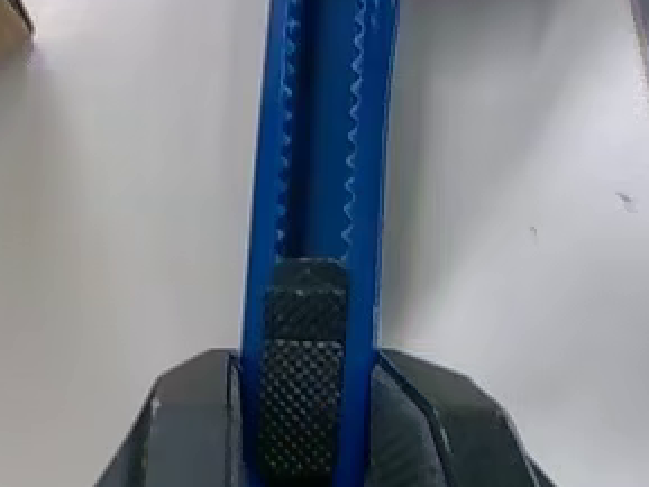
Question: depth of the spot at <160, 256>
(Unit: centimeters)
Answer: 11.4 centimetres

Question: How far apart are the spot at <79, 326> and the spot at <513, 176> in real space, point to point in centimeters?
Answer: 5.8 centimetres

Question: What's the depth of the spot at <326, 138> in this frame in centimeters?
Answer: 10.5 centimetres

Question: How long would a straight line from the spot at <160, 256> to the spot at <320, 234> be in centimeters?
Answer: 2.4 centimetres

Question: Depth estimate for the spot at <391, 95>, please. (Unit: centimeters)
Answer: 11.7 centimetres

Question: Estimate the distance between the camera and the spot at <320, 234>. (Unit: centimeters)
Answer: 10.3 centimetres

